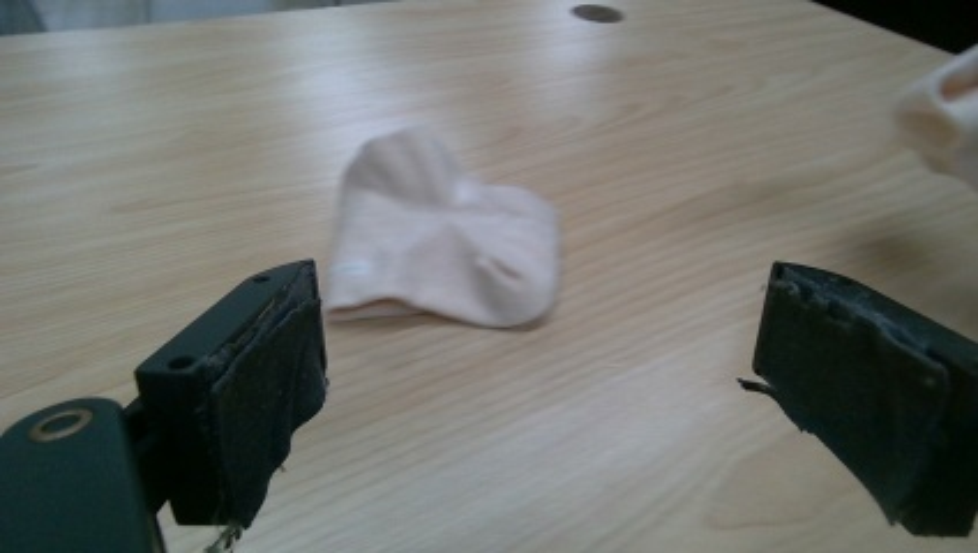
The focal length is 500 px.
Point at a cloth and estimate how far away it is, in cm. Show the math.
Location: (446, 252)
Edges: (337, 222), (555, 232)
Apparent span = √((555 - 337)² + (232 - 222)²) = 218 px
Actual span ≈ 9.4 cm
Distance from the camera = focal length · actual span / apparent span = 500 · 9.4 / 218 = 21.6 cm
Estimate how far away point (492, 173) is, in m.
0.268
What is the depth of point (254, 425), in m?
0.071
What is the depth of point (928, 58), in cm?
43.3
